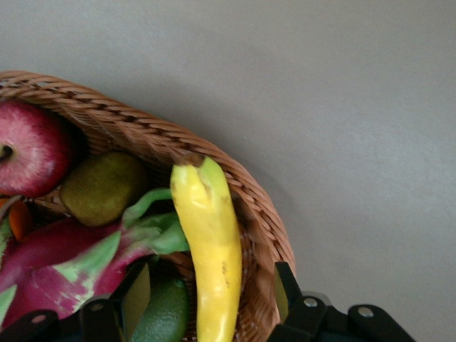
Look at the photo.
lateral delta fingertips to the avocado at <160, 313>
(Unit: mm) Use signs: + is left.
Answer: 44
In the gripper frame, what is the left/right and up/down move toward the yellow banana at <210, 243>, in mm? Count left and up as positive.
Answer: [2, 9]
How much further along its pointing direction must the tool tip go to reach the level of the yellow banana at <210, 243>, in mm?
Answer: 24
Along the approach vector, what's the offset from the TCP to the avocado at <160, 313>, in mm?
Answer: 50
